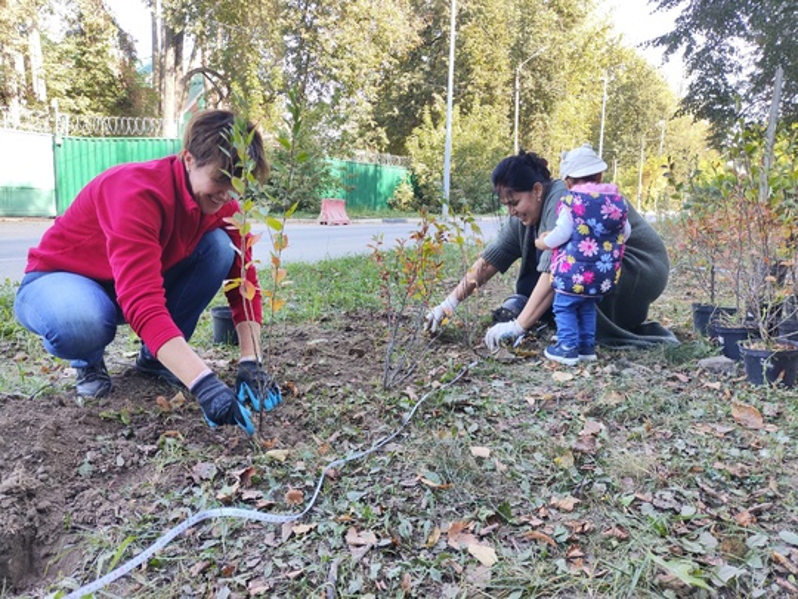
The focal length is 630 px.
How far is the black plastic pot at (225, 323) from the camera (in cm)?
334.8
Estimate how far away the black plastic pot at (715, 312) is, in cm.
362.1
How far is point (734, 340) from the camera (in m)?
3.064
